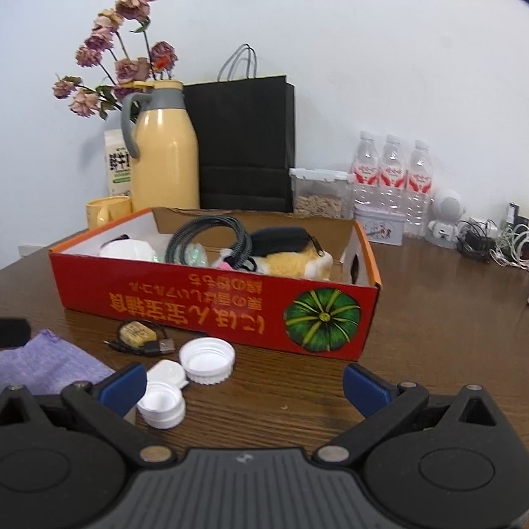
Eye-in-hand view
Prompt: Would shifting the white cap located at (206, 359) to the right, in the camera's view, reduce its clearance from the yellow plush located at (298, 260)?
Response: yes

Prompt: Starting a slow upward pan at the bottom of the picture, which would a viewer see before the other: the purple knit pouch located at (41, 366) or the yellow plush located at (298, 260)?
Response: the purple knit pouch

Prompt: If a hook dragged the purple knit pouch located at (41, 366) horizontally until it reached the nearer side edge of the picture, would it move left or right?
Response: left

